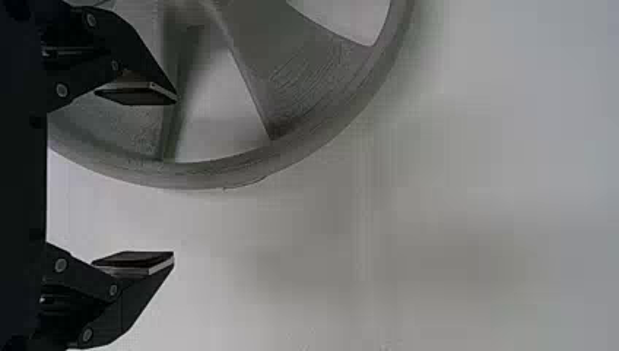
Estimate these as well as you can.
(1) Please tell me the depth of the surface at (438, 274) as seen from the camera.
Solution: 8.9in
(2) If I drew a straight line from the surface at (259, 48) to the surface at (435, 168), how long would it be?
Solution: 6.0in
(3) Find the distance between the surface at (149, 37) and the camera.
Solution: 8.6in
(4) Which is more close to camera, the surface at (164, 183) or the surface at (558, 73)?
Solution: The surface at (164, 183)
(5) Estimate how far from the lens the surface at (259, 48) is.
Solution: 8.6in
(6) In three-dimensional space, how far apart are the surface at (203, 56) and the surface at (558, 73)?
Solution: 10.5in
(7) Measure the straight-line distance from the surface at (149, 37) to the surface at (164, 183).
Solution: 4.3in
